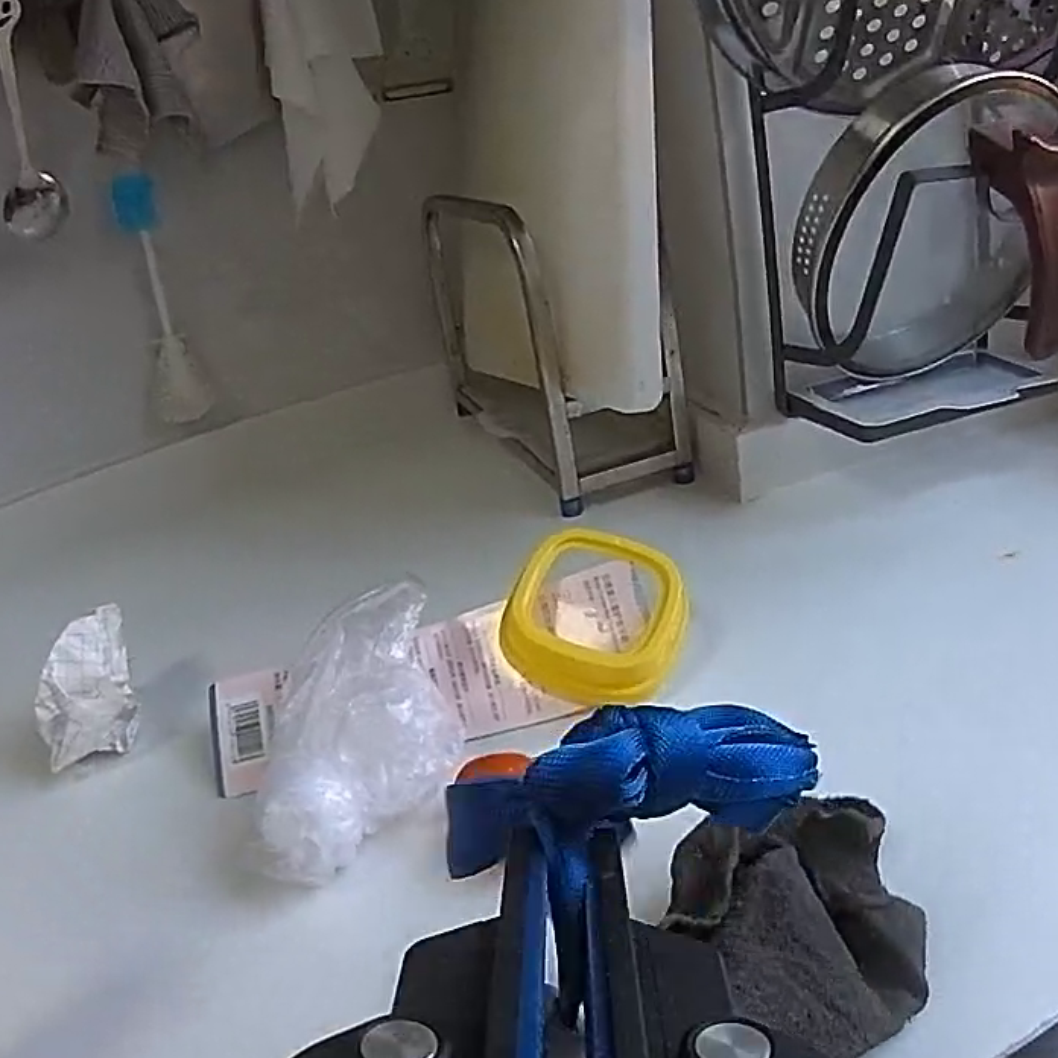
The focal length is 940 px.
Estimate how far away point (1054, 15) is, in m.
0.36
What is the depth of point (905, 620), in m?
0.39
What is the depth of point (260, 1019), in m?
0.27
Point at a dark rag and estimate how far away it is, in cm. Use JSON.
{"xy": [817, 944], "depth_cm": 22.5}
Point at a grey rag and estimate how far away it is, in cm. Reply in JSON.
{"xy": [133, 19], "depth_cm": 41.9}
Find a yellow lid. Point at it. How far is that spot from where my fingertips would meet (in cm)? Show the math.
Where the fingertips would meet: at (564, 906), depth ≈ 12.9 cm
Yellow lid: at (570, 671), depth ≈ 35.4 cm
Ahead = object depth − fingertip depth = 35.4 − 12.9 = 22.5 cm
Right of the fingertips ≈ 0.4 cm
Down from the fingertips ≈ -2.8 cm
Distance = √(ahead² + right² + down²) = √(22.5² + 0.4² + (-2.8)²) = 22.7 cm
